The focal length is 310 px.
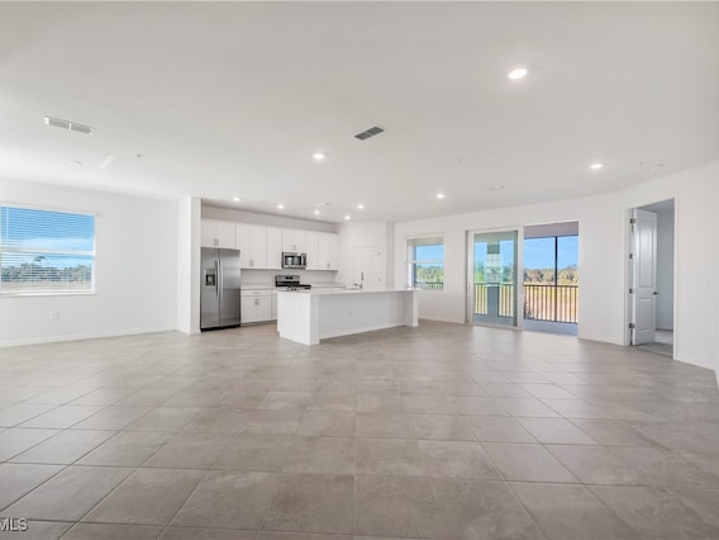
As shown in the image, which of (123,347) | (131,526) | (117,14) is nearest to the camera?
(131,526)

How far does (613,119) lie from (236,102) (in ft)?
11.3

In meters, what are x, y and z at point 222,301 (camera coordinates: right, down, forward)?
(-3.01, 0.67, 6.67)

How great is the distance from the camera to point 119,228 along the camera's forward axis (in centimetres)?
587

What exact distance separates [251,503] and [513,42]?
3043mm

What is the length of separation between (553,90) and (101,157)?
5.05 metres

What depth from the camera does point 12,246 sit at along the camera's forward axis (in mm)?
4819

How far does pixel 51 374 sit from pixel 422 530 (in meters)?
4.43

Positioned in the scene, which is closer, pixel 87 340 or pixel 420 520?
pixel 420 520

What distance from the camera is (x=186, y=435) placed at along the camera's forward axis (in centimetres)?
225

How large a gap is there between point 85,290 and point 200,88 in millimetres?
5282

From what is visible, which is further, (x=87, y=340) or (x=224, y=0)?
(x=87, y=340)

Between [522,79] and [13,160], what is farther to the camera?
[13,160]

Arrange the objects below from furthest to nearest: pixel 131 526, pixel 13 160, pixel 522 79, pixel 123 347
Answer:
1. pixel 123 347
2. pixel 13 160
3. pixel 522 79
4. pixel 131 526

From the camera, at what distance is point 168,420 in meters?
2.48

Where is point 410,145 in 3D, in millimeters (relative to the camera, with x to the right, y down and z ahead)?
(562, -1408, 3570)

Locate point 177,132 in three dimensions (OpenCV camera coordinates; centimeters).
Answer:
(-190, -143, 317)

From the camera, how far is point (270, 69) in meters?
2.19

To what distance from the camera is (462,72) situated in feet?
7.46

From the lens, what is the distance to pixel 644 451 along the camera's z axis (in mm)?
2220

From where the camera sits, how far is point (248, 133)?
3.23 m

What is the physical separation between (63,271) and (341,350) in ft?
16.9

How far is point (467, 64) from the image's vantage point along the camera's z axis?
2.18 m
